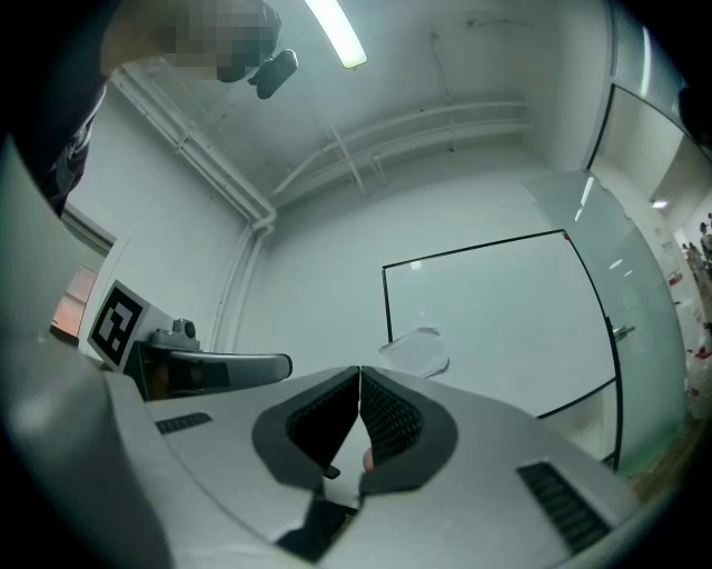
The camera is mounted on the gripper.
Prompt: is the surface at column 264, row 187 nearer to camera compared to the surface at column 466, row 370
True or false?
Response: false

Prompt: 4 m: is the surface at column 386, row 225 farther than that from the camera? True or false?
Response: false

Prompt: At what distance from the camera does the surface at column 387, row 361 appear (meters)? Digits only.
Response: 0.76

